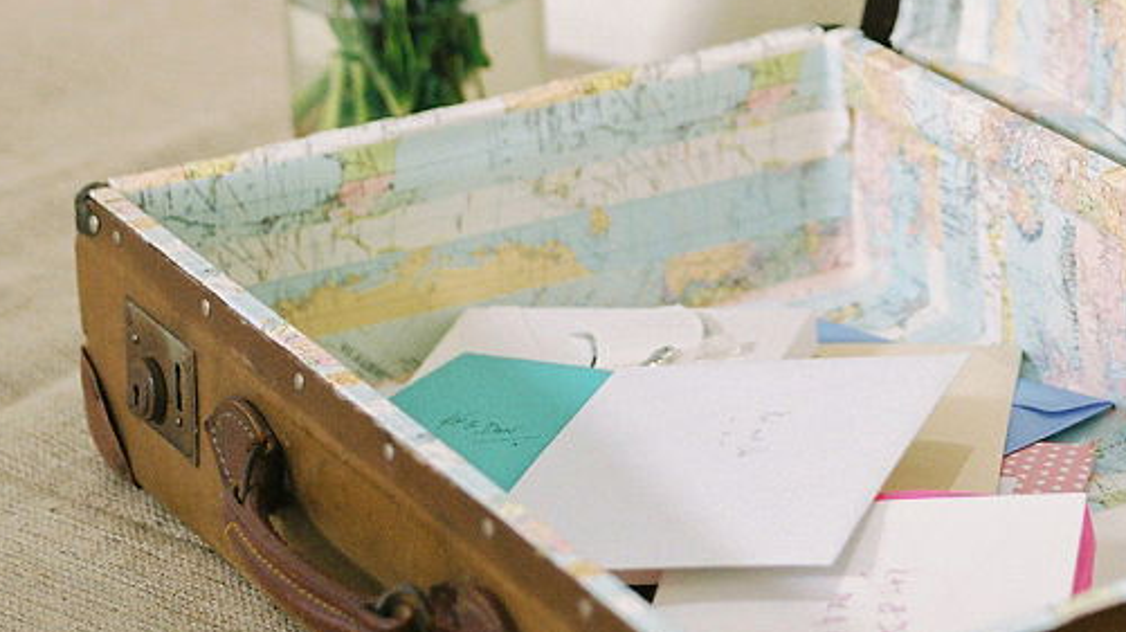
- Tell me the distance from the viewpoint to the cream envelope @ (727, 457).
A: 0.7 metres
B: 1.3 metres
- B
